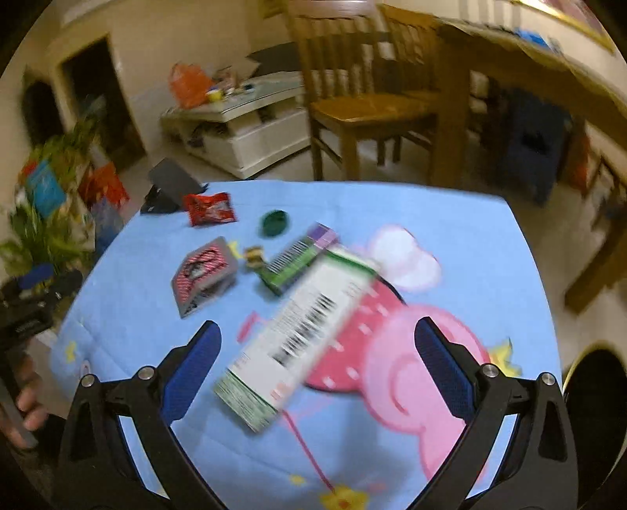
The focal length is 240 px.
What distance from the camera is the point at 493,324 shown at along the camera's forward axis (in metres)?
0.17

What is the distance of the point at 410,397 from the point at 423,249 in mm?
147

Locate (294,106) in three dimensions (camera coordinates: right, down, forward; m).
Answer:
(-0.137, -0.900, 1.282)

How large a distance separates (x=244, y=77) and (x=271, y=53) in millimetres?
487

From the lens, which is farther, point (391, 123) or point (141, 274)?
point (391, 123)

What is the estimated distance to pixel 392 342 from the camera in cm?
17.2

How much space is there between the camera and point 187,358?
0.07 m

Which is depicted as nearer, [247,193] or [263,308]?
[263,308]

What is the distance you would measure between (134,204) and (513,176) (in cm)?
249.9

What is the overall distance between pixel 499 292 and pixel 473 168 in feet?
4.48

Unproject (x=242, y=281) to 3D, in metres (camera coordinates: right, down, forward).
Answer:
(-0.075, 0.029, 0.234)

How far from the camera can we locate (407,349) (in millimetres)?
167

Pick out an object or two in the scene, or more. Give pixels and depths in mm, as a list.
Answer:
- white-and-green carton (297, 334): 162 mm

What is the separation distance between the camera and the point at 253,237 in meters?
0.28

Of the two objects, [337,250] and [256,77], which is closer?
[337,250]

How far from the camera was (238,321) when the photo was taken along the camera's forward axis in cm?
20.3

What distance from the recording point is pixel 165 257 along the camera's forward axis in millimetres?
277

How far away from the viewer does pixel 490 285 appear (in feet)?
0.63
